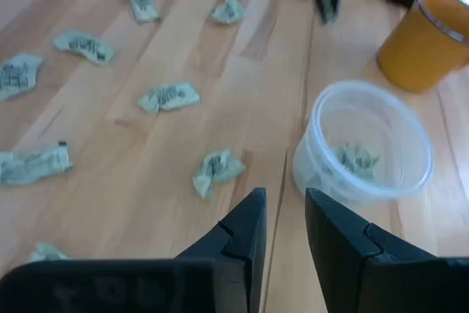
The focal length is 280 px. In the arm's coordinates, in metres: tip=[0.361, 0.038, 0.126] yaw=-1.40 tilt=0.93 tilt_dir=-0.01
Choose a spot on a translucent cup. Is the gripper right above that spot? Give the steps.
Translucent cup: pixel (362, 118)
Going straight down, the gripper lands at: (237, 267)
Error right in the picture ≈ 0.106 m
Error up in the picture ≈ 0.130 m
Picture right, in the arm's axes = (cos(yaw), sin(yaw)) = (cos(-1.40), sin(-1.40)) = (0.170, -0.985)
Picture up, in the arm's axes = (-sin(yaw), cos(yaw)) = (0.985, 0.170)
Move = error right · picture right + error up · picture up = 0.106 · (0.170, -0.985) + 0.130 · (0.985, 0.170) = (0.146, -0.082) m
Goal = tip + move = (0.361, 0.038) + (0.146, -0.082) = (0.507, -0.044) m
Distance to move = √(0.146² + (-0.082)²) = 0.167 m
Lined up (within 0.02 m)? 0.167 ≥ 0.02, so no
